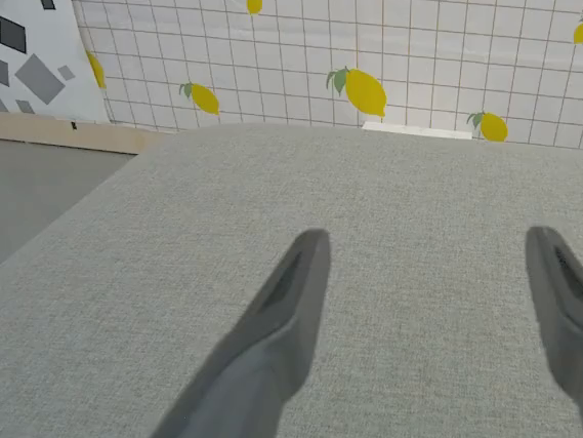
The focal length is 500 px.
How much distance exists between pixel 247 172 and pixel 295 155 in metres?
0.046

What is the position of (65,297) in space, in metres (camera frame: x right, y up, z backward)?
(-0.129, -0.046, -0.326)

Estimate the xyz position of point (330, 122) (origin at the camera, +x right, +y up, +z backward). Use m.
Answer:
(0.079, 0.199, -1.028)

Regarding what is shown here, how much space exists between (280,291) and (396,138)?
1.301 ft

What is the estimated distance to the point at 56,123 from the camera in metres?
1.270

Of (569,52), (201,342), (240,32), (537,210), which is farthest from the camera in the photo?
(240,32)

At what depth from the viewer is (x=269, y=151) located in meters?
0.450

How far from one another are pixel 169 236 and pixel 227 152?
12.2cm

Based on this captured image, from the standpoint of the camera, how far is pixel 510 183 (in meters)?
0.362

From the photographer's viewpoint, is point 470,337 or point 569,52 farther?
point 569,52

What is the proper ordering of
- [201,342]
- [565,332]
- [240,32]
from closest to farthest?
[565,332] → [201,342] → [240,32]

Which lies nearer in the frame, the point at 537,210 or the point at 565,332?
the point at 565,332

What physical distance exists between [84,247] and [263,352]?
1.038ft

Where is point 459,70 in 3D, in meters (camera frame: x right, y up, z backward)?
(0.306, 0.278, -0.878)

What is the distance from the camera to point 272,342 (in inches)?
3.20

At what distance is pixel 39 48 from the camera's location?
1157mm

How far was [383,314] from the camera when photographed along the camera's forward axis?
0.871 ft

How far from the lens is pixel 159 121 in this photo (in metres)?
1.167

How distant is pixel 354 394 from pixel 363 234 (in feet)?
0.393

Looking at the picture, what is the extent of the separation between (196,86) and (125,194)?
71.4 cm

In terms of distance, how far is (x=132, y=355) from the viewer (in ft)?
0.908

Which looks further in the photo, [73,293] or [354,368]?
[73,293]

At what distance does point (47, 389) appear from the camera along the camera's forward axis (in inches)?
10.61
